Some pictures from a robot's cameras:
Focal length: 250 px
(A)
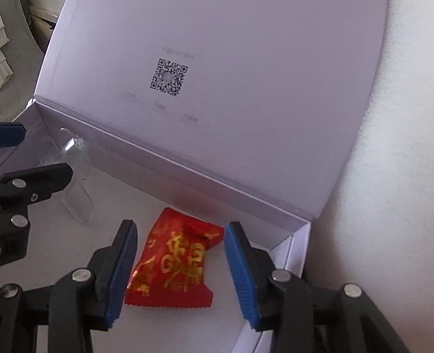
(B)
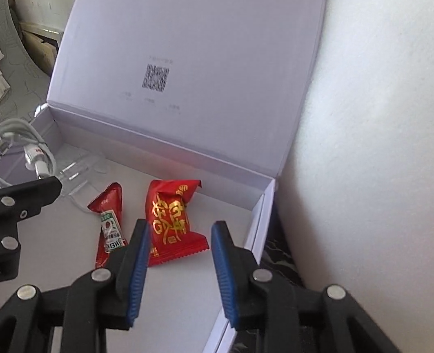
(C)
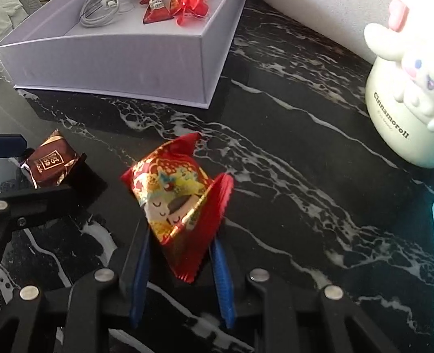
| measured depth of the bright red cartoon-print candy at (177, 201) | 10.6 cm. |
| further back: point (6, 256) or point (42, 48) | Point (42, 48). |
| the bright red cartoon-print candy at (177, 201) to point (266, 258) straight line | 5.8 cm. |
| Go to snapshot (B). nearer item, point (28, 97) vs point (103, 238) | Point (103, 238). |
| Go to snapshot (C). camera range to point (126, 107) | 17.7 cm. |
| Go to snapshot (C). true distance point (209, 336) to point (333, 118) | 16.4 cm. |
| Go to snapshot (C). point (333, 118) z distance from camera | 17.2 cm. |
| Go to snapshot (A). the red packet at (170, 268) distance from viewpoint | 13.2 cm. |
